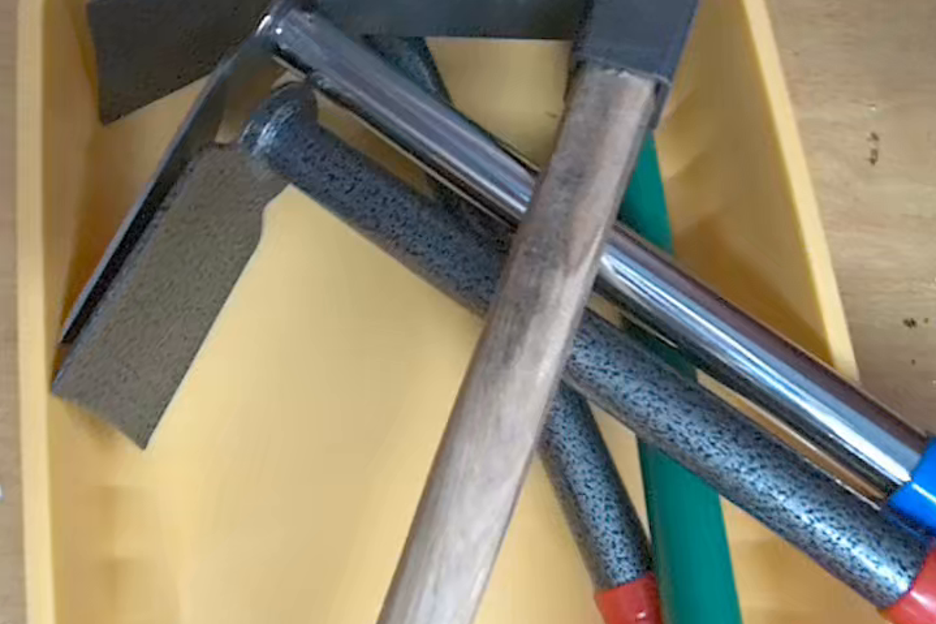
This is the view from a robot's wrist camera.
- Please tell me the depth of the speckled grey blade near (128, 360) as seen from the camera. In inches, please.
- Maybe 11.1 in.
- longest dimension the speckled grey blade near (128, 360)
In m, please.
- Around 0.092 m long.
